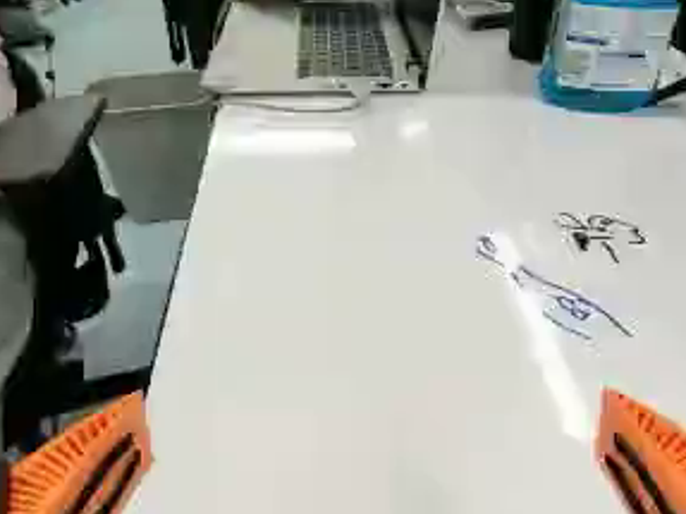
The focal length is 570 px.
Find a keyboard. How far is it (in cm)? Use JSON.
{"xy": [343, 44], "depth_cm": 65.3}
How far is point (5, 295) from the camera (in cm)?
59.6
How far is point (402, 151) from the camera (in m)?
0.49
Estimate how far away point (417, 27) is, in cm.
60.4
